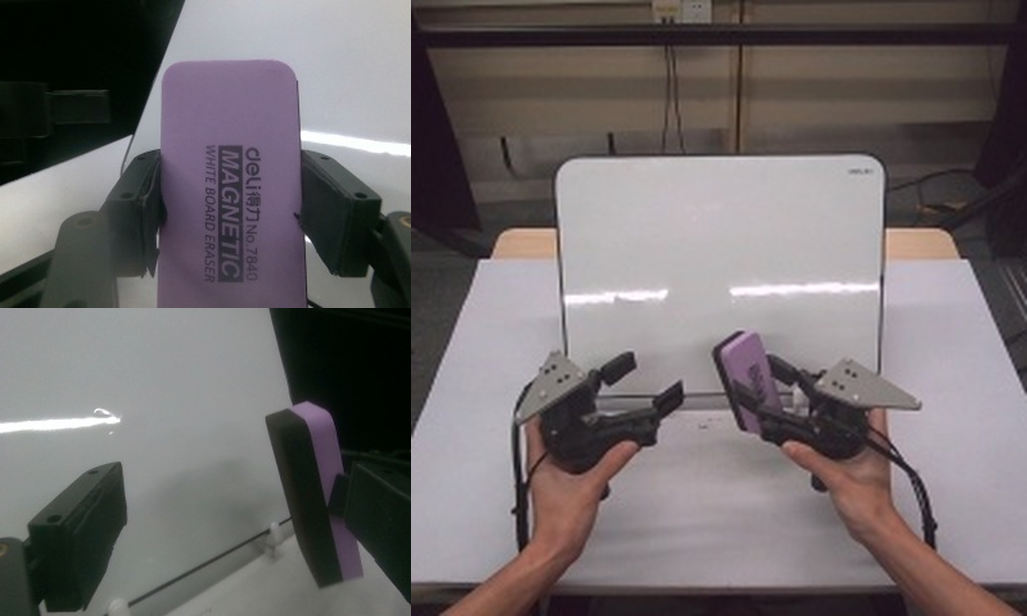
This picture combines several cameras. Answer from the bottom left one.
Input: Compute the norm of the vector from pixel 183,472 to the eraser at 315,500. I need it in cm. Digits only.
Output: 10.7
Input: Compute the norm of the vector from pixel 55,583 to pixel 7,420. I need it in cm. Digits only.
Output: 12.6
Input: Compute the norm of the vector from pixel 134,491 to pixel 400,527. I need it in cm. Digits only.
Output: 15.9
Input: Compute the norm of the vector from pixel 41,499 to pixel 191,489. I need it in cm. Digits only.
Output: 10.8
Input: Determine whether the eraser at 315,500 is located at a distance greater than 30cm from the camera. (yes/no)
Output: no
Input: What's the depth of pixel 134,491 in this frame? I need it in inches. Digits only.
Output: 7.8
